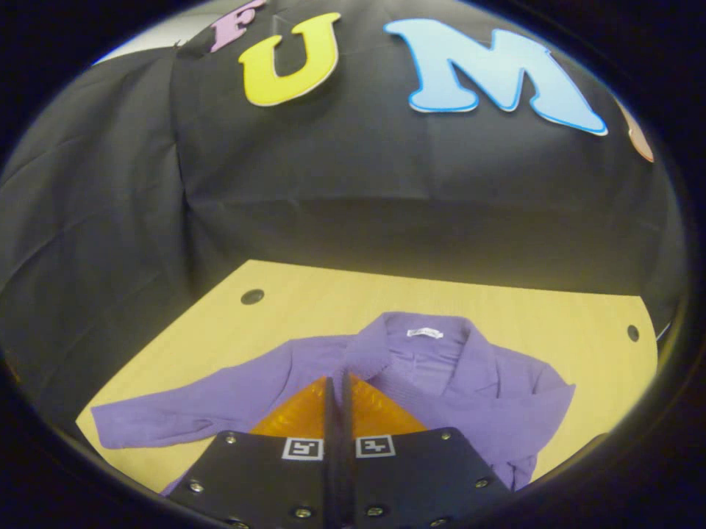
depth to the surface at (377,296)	442 mm
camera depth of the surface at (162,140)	538 mm
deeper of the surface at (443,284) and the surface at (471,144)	The surface at (443,284)
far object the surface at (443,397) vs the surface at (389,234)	The surface at (389,234)
